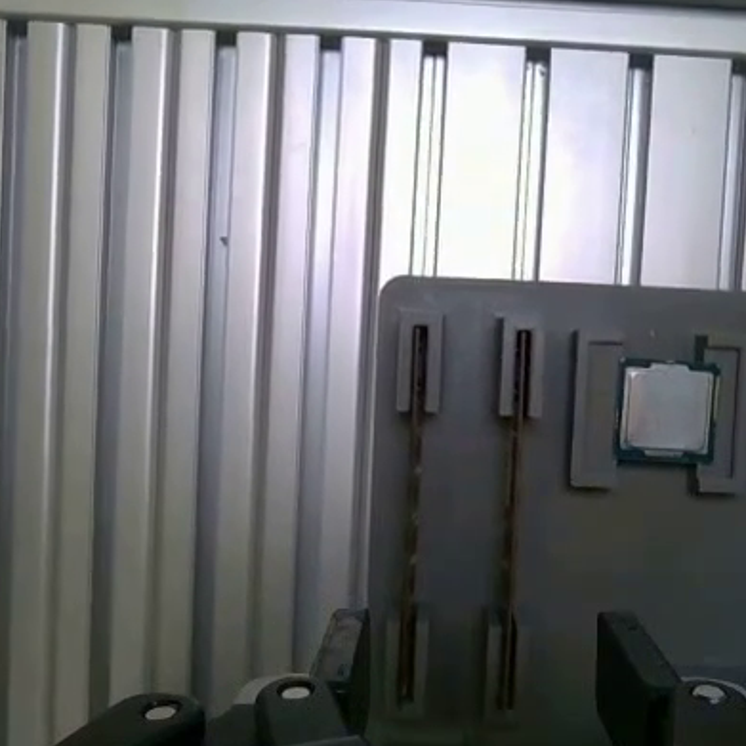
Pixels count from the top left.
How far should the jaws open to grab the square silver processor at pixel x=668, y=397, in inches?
approx. 1.3 inches
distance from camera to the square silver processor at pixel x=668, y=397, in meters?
approx. 0.271 meters
